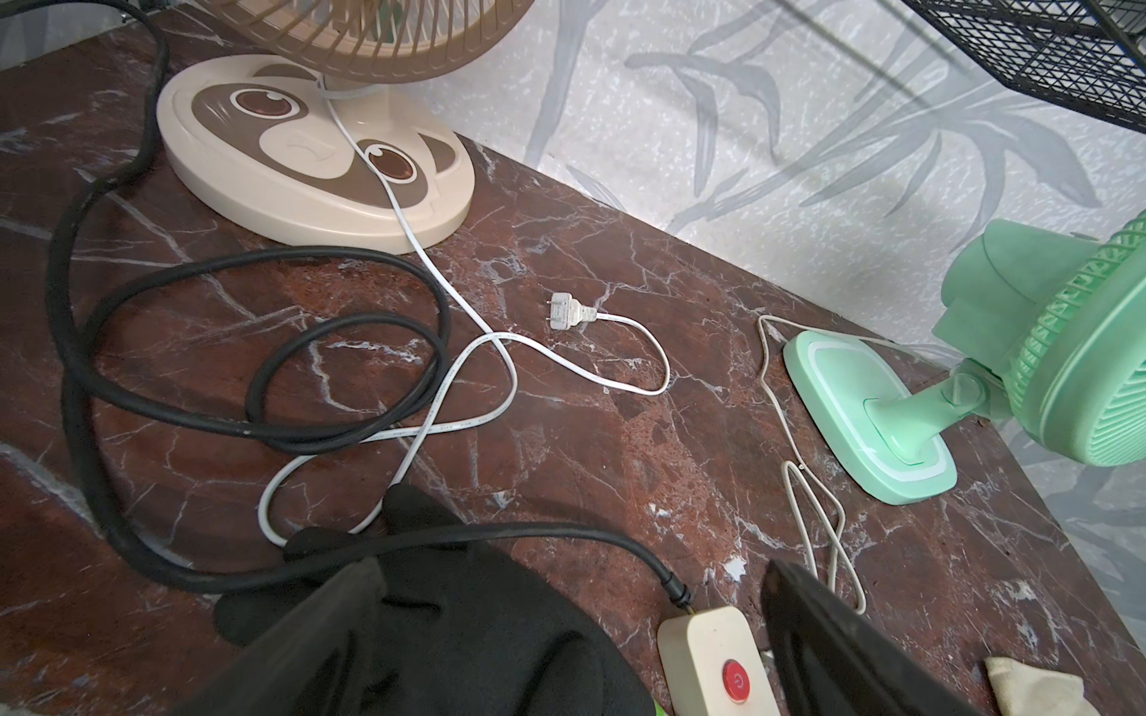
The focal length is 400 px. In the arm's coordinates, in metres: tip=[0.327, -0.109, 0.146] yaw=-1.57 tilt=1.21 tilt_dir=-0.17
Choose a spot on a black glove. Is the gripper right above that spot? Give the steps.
Black glove: pixel (487, 645)
Going straight down, the gripper lands at: (459, 647)
Gap right in the image ≈ 0.013 m
Gap up in the image ≈ 0.002 m
Image right, in the arm's axes = (cos(yaw), sin(yaw)) = (cos(-1.57), sin(-1.57)) = (0.001, -1.000)
Image up, in the arm's axes = (-sin(yaw), cos(yaw)) = (1.000, 0.001)
Move = gap right · image right + gap up · image up = 0.013 · (0.001, -1.000) + 0.002 · (1.000, 0.001) = (0.002, -0.013) m
Goal = tip + move = (0.327, -0.109) + (0.002, -0.013) = (0.329, -0.122) m
Length of the move = √(0.002² + (-0.013)²) = 0.013 m
Lined up (within 0.02 m)? 0.013 < 0.02, so yes
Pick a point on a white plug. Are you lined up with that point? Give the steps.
White plug: pixel (570, 311)
Going straight down, the gripper lands at: (459, 647)
Gap right in the image ≈ 0.051 m
Gap up in the image ≈ 0.215 m
Image right, in the arm's axes = (cos(yaw), sin(yaw)) = (cos(-1.57), sin(-1.57)) = (0.001, -1.000)
Image up, in the arm's axes = (-sin(yaw), cos(yaw)) = (1.000, 0.001)
Move = gap right · image right + gap up · image up = 0.051 · (0.001, -1.000) + 0.215 · (1.000, 0.001) = (0.215, -0.051) m
Goal = tip + move = (0.327, -0.109) + (0.215, -0.051) = (0.542, -0.160) m
Length of the move = √(0.215² + (-0.051)²) = 0.221 m
Lined up (within 0.02 m)? 0.221 ≥ 0.02, so no
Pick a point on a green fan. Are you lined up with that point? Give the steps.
Green fan: pixel (1004, 299)
Going straight down, the gripper lands at: (459, 647)
Gap right in the image ≈ 0.385 m
Gap up in the image ≈ 0.229 m
Image right, in the arm's axes = (cos(yaw), sin(yaw)) = (cos(-1.57), sin(-1.57)) = (0.001, -1.000)
Image up, in the arm's axes = (-sin(yaw), cos(yaw)) = (1.000, 0.001)
Move = gap right · image right + gap up · image up = 0.385 · (0.001, -1.000) + 0.229 · (1.000, 0.001) = (0.229, -0.385) m
Goal = tip + move = (0.327, -0.109) + (0.229, -0.385) = (0.556, -0.494) m
Length of the move = √(0.229² + (-0.385)²) = 0.448 m
Lined up (within 0.02 m)? 0.448 ≥ 0.02, so no
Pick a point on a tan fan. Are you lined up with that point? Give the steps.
Tan fan: pixel (260, 150)
Going straight down, the gripper lands at: (459, 647)
Gap right in the image ≈ -0.186 m
Gap up in the image ≈ 0.256 m
Image right, in the arm's axes = (cos(yaw), sin(yaw)) = (cos(-1.57), sin(-1.57)) = (0.001, -1.000)
Image up, in the arm's axes = (-sin(yaw), cos(yaw)) = (1.000, 0.001)
Move = gap right · image right + gap up · image up = -0.186 · (0.001, -1.000) + 0.256 · (1.000, 0.001) = (0.256, 0.186) m
Goal = tip + move = (0.327, -0.109) + (0.256, 0.186) = (0.583, 0.077) m
Length of the move = √(0.256² + 0.186²) = 0.316 m
Lined up (within 0.02 m)? 0.316 ≥ 0.02, so no
